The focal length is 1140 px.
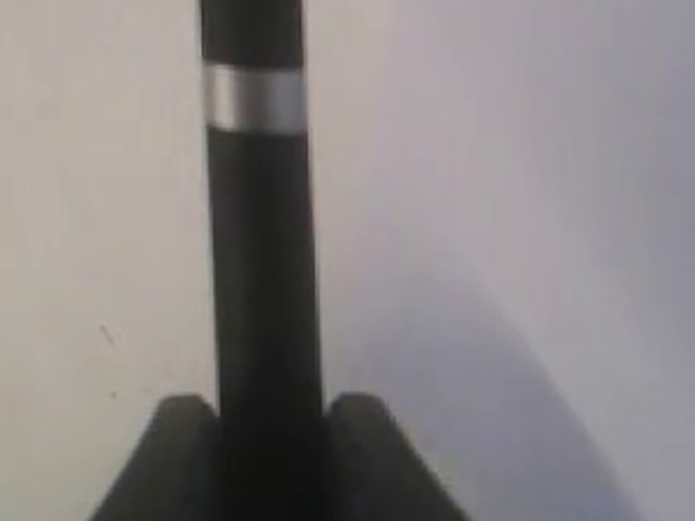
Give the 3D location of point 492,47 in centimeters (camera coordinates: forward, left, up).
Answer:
(16.3, -2.1, 3.0)

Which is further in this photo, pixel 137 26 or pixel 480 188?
pixel 137 26

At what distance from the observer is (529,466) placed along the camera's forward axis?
16.3 cm

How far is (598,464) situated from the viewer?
154 millimetres

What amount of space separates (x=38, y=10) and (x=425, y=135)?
14.5 centimetres

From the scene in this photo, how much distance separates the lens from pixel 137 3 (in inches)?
9.47

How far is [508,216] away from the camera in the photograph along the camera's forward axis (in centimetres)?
16.3

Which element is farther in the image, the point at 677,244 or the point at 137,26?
the point at 137,26

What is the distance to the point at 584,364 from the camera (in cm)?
15.4

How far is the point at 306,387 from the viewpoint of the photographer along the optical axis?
10.1 centimetres

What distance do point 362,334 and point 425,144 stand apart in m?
0.03

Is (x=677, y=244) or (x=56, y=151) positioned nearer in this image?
(x=677, y=244)

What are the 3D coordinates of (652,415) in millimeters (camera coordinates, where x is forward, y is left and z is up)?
(147, -37, -19)

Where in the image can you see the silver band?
[255, 100]

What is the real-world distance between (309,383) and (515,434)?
70 mm

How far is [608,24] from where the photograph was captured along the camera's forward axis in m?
0.15

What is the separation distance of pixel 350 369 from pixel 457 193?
0.04 metres

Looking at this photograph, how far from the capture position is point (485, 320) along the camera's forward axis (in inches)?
6.60
